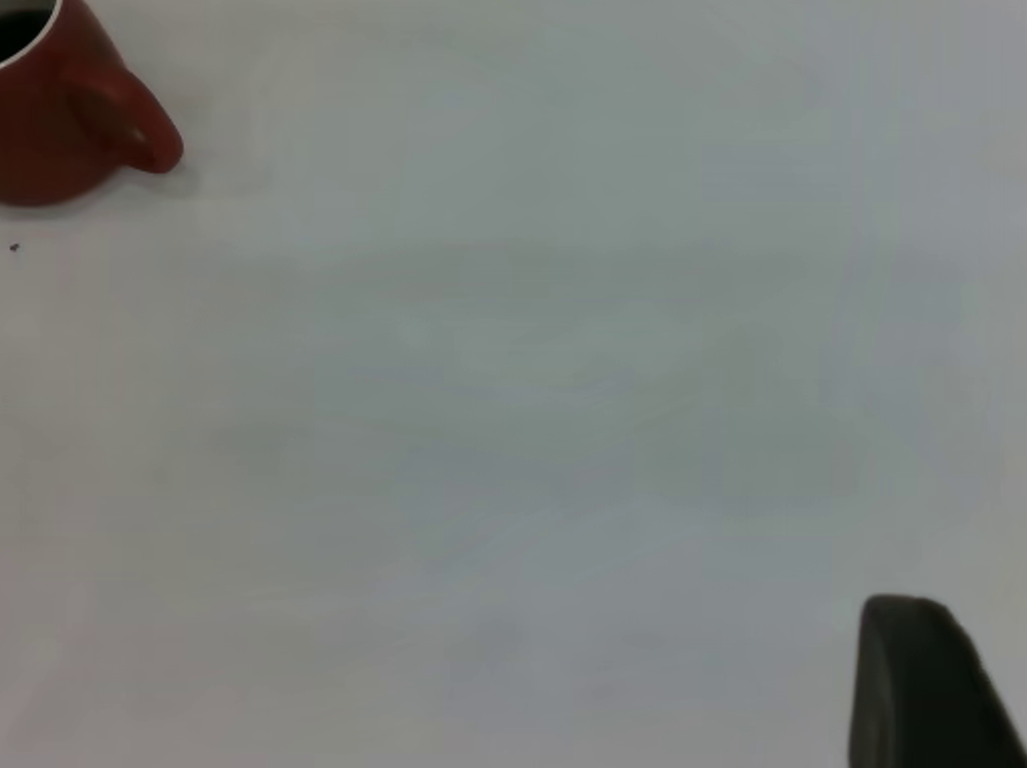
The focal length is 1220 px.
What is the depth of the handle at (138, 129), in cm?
52.8
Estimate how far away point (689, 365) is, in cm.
53.5
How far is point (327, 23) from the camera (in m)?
0.636
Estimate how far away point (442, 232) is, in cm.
57.1
